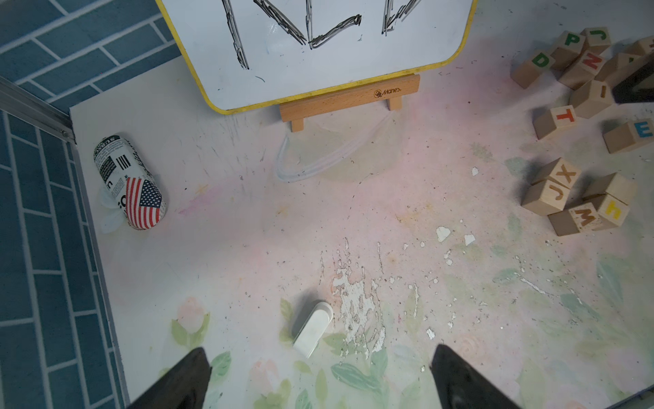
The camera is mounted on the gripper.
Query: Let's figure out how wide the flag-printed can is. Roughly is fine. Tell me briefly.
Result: Somewhere near 6 cm.
